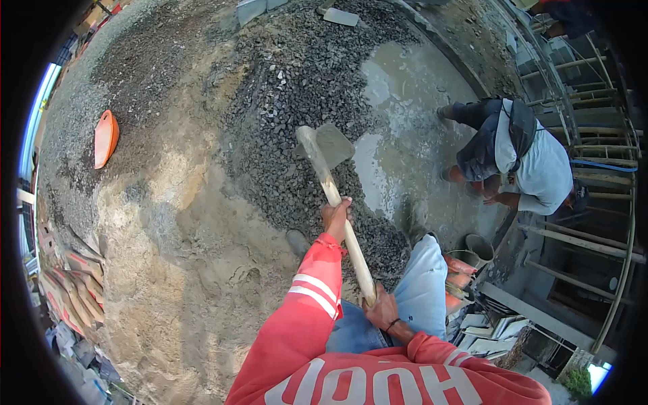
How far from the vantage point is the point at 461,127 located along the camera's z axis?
132.3 cm

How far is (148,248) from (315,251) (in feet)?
4.72

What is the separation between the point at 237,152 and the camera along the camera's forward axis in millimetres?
1106

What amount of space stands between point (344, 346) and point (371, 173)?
918 mm

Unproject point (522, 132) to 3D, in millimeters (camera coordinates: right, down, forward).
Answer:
(720, -280, 516)

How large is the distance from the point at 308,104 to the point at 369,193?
1.961ft

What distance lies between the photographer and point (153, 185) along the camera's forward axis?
1031mm

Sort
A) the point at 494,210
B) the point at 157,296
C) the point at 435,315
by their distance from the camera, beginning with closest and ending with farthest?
the point at 435,315
the point at 157,296
the point at 494,210

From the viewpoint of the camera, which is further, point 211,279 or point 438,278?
point 211,279

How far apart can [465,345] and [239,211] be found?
2877 mm

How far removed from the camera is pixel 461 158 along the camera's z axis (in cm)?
98.1

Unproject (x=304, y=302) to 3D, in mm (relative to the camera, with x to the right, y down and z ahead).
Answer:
(-62, 198, 383)

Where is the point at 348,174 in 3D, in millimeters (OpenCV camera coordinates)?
(65, -160, 1078)

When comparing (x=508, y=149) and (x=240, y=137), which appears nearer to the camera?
(x=508, y=149)

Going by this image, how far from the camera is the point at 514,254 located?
201.6cm

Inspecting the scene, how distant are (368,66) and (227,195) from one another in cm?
122.4

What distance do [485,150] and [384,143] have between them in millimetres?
612

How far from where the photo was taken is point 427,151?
1.26m

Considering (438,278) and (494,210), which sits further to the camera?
(494,210)

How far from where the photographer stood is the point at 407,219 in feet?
4.12

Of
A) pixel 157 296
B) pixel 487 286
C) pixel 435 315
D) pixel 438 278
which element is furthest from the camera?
pixel 487 286

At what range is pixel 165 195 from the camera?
103.3 centimetres

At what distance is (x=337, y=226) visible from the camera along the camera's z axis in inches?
20.59
